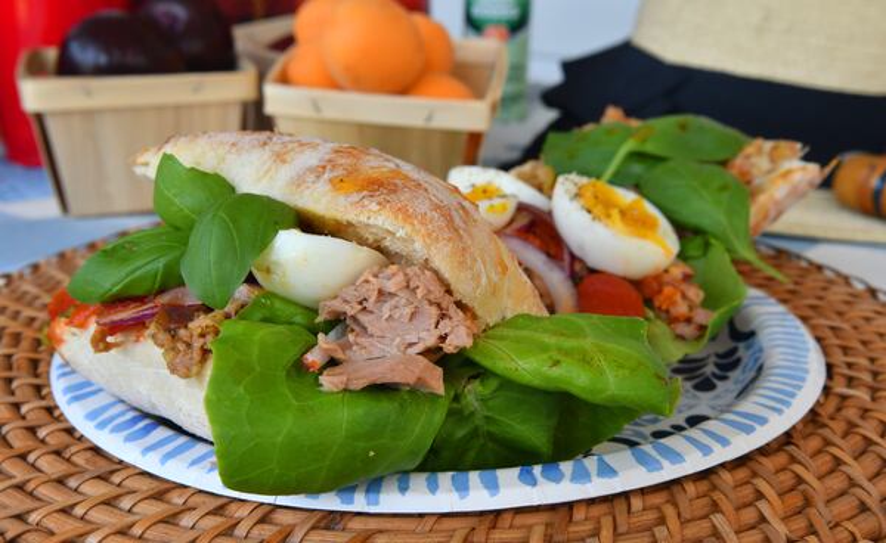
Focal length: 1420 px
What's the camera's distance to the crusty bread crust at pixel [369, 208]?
The depth is 18 inches.
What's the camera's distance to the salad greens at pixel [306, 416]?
The depth is 16 inches.
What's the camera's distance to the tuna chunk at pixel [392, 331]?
The depth is 17 inches.
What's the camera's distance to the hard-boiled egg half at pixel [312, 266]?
The depth is 18 inches.
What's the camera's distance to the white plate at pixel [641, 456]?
The depth is 17 inches.
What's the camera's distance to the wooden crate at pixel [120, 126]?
The depth is 31 inches.
